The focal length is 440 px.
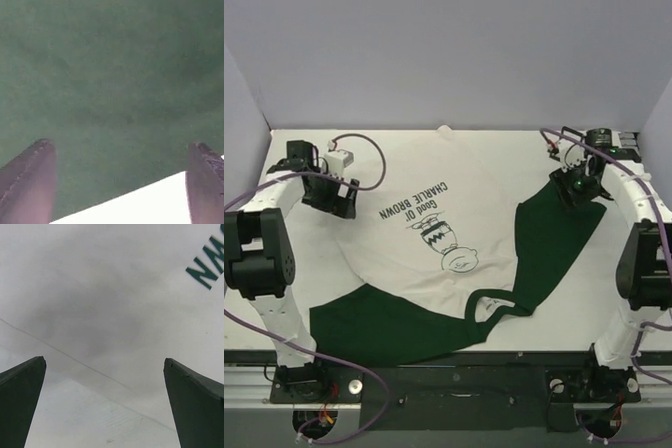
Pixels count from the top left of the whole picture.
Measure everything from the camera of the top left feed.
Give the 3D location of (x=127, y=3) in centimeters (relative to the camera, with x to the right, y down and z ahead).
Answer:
(0.8, -5.4, 21.8)

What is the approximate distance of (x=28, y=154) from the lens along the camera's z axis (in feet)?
0.419

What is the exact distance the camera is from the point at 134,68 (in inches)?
9.19

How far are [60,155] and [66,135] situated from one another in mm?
13

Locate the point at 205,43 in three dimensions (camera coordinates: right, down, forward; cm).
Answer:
(4.9, -3.6, 22.7)

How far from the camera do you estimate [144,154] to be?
0.259 m

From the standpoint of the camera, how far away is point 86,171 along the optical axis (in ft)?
0.862

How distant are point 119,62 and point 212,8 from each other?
0.055m

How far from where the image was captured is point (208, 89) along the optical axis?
240 millimetres

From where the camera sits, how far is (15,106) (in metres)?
0.242

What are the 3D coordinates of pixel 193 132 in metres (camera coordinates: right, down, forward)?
(0.047, 0.011, 0.254)

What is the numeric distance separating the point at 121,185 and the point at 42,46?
0.098 m

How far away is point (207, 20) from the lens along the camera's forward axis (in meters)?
0.222

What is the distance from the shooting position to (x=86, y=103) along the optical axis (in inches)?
9.53

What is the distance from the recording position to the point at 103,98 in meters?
0.241

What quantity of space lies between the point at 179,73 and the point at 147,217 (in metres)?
0.099

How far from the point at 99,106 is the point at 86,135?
0.020 meters
